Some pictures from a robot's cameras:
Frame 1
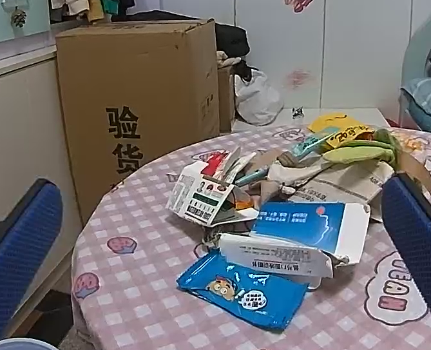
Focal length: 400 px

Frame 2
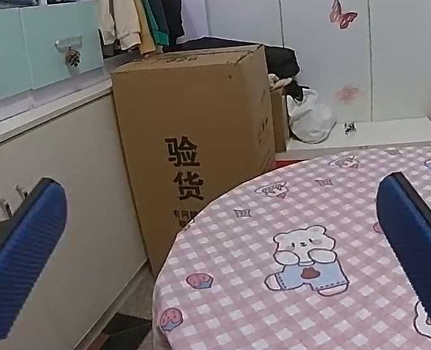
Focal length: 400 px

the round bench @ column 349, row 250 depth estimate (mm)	442
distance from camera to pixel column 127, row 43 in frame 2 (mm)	1342
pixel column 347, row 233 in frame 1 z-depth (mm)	333
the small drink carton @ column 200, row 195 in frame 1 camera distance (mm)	393
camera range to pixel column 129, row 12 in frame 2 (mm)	1311
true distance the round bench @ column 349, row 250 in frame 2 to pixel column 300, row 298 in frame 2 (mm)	94
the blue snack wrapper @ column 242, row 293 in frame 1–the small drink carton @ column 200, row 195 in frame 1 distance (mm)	115
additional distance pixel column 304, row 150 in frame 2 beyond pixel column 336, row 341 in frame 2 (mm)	1235
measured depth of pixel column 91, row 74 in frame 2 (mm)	1305
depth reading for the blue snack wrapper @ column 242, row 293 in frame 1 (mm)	317
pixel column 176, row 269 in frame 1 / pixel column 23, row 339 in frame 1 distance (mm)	625
